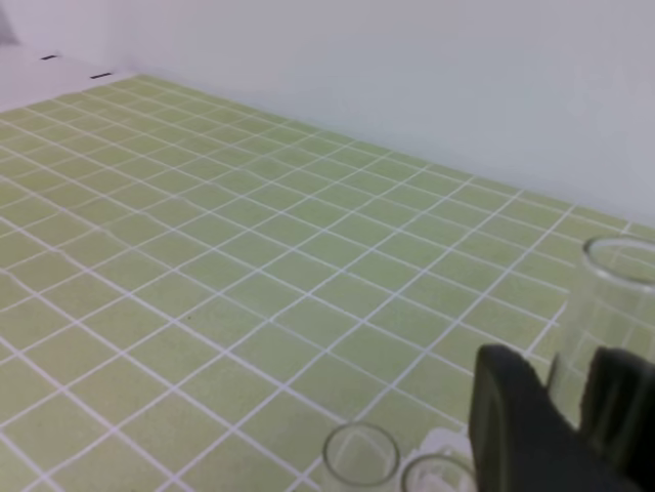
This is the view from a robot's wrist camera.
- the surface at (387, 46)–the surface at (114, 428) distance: 18 in
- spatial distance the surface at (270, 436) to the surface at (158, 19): 26 in
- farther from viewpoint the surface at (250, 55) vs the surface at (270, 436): the surface at (250, 55)
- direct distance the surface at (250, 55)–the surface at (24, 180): 12 in
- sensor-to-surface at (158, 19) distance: 32 in
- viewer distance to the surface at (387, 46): 24 in
